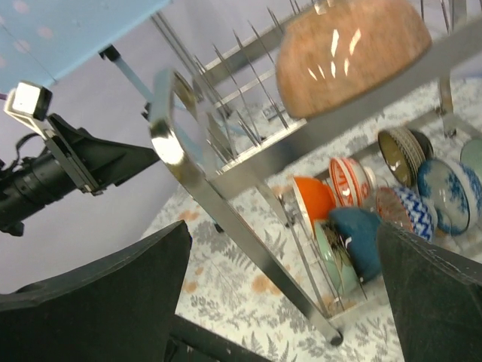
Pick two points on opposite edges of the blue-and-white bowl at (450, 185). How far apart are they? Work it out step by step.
True span ≈ 11.0 cm
Edges: (434, 158), (471, 225)
Apparent span = √((471 - 434)² + (225 - 158)²) = 77 px
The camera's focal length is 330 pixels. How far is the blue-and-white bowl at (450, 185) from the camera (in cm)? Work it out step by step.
Distance from the camera = focal length · true span / apparent span = 330 · 11.0 / 77 = 47.1 cm
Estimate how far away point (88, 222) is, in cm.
84.2
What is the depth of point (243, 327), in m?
0.586
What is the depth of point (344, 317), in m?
0.508
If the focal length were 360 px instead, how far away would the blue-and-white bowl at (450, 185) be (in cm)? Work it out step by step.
Distance from the camera = focal length · true span / apparent span = 360 · 11.0 / 77 = 51.4 cm
